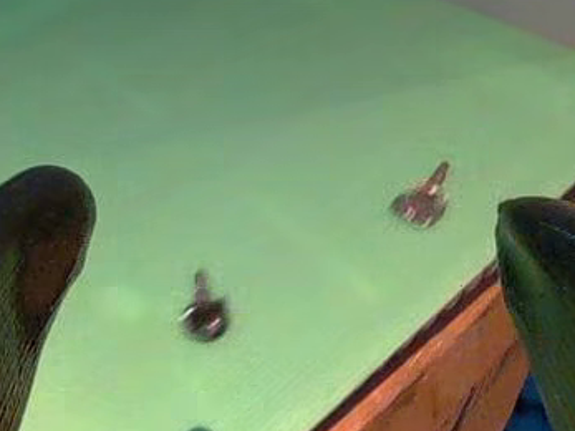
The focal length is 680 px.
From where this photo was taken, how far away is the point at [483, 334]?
0.409 meters

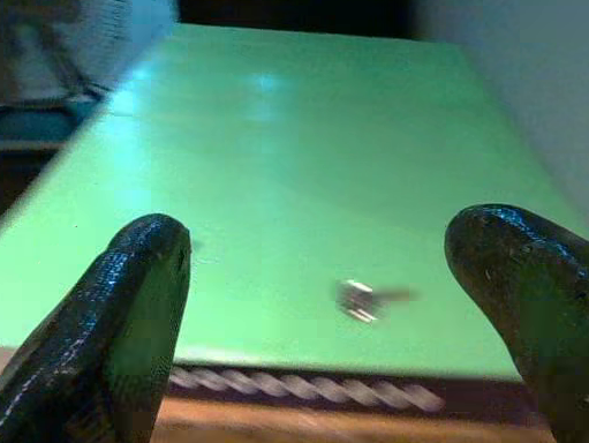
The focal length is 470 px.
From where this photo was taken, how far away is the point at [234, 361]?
0.273 meters

